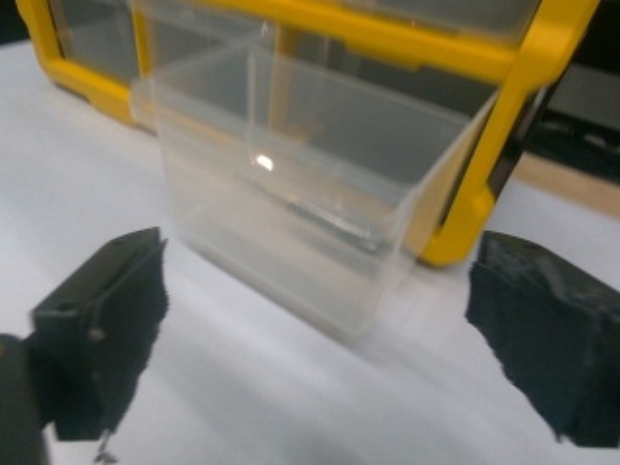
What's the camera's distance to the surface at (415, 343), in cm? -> 20.9 cm
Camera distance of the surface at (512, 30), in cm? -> 17.5 cm
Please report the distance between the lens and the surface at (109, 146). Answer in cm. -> 30.8 cm
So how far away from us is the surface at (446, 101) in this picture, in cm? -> 20.1 cm
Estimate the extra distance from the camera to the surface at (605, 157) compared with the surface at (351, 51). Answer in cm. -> 123.8 cm
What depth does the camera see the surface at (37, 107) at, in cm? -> 33.9 cm
